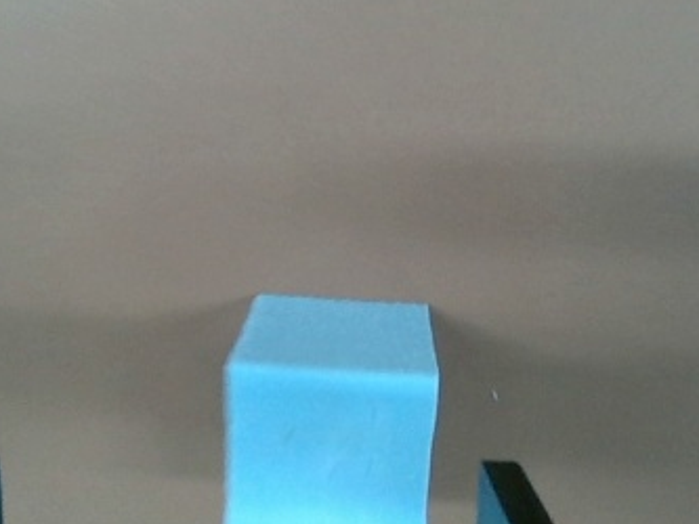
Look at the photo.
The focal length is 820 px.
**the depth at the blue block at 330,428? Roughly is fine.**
About 9 inches

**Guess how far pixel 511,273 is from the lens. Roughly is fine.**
About 11 inches

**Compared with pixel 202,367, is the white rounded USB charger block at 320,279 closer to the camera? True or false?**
I can't find the white rounded USB charger block in this picture.

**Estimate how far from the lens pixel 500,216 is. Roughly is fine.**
About 11 inches

